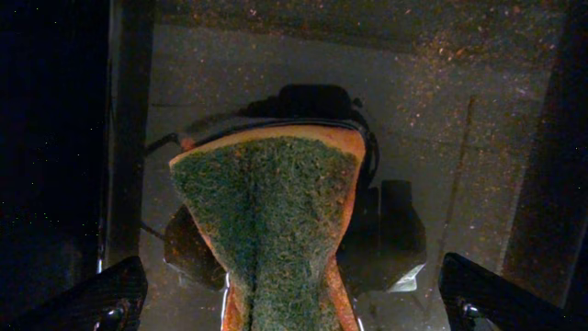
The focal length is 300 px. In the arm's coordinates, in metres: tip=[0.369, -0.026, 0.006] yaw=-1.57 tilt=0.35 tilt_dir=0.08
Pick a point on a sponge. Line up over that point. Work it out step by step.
Sponge: at (264, 182)
Where the gripper would land: (292, 271)
Gap right in the image: about -0.008 m
Gap up in the image: about 0.030 m
Image right, in the arm's axes = (cos(yaw), sin(yaw)) = (cos(-1.57), sin(-1.57)) = (0.001, -1.000)
Image up, in the arm's axes = (-sin(yaw), cos(yaw)) = (1.000, 0.001)
Move = gap right * image right + gap up * image up = -0.008 * (0.001, -1.000) + 0.030 * (1.000, 0.001) = (0.030, 0.008) m
Goal = tip + move = (0.369, -0.026) + (0.030, 0.008) = (0.399, -0.018) m
Length of the move = sqrt(0.030^2 + 0.008^2) = 0.031 m
Lined up already (within 0.02 m)? 0.031 >= 0.02, so no
